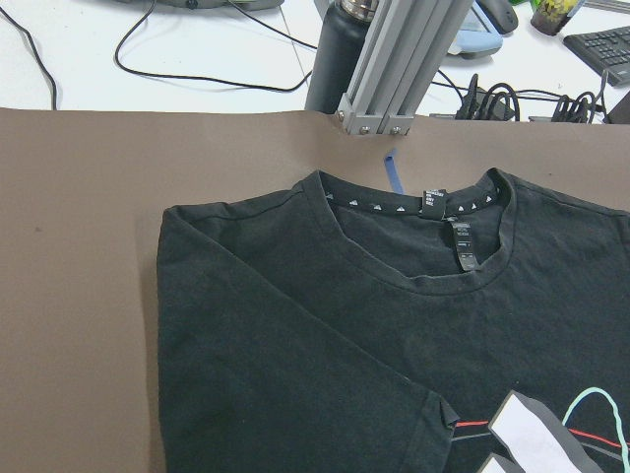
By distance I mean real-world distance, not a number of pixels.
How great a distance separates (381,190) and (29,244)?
0.868ft

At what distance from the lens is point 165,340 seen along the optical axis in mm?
268

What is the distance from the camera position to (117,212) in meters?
0.326

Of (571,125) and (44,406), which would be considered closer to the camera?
(44,406)

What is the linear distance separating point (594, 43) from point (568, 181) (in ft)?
2.017

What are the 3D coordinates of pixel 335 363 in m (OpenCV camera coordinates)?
(0.013, 0.079, 0.293)

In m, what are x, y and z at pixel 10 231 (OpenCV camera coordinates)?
(-0.199, -0.005, 0.298)

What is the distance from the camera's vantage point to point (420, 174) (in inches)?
16.73

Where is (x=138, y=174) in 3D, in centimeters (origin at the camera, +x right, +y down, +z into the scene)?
(-13.5, -4.9, 34.8)

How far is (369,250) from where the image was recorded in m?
0.357

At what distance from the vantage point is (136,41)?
0.602m

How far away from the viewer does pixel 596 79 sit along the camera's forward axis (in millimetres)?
861

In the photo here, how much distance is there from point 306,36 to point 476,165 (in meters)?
0.388

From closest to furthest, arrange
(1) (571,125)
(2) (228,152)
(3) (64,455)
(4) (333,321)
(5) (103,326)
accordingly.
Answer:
(3) (64,455)
(5) (103,326)
(4) (333,321)
(2) (228,152)
(1) (571,125)

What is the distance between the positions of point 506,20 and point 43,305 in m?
0.903

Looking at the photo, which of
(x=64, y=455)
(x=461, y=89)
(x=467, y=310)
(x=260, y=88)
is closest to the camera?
(x=64, y=455)

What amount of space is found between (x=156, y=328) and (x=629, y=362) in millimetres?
357

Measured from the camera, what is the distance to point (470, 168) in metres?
0.448

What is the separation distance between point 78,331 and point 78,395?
0.039 metres

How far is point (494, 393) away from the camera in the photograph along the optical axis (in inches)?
12.33

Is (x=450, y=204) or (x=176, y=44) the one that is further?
(x=176, y=44)

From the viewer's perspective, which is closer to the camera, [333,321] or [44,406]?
[44,406]

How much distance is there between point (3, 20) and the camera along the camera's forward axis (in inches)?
22.24
